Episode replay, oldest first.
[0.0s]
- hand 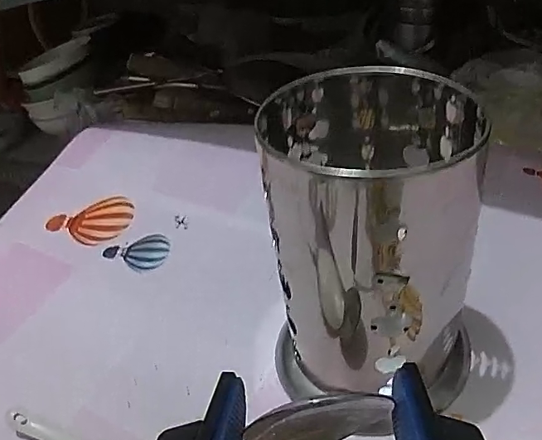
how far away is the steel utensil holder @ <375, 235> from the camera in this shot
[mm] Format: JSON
{"estimate_mm": 193}
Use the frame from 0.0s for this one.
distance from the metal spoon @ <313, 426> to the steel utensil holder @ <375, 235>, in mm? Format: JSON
{"estimate_mm": 80}
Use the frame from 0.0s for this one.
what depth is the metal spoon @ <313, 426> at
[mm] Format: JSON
{"estimate_mm": 141}
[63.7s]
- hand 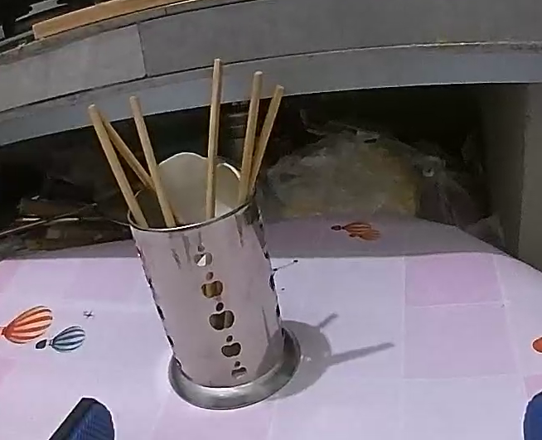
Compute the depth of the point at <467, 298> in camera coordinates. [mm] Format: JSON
{"estimate_mm": 470}
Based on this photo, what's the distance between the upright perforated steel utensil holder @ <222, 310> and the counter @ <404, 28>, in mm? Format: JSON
{"estimate_mm": 288}
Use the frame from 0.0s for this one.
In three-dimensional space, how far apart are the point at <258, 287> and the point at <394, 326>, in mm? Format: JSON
{"estimate_mm": 157}
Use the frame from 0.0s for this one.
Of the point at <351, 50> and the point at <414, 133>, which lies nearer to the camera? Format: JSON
{"estimate": "point at <414, 133>"}
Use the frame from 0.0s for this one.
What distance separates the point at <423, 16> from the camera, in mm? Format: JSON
{"estimate_mm": 724}
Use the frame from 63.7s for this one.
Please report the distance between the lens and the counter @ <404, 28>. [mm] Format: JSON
{"estimate_mm": 422}
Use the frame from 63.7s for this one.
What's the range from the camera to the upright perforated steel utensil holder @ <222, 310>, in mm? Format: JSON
{"estimate_mm": 371}
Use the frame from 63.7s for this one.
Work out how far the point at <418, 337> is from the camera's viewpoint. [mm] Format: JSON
{"estimate_mm": 436}
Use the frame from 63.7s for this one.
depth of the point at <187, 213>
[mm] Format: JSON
{"estimate_mm": 413}
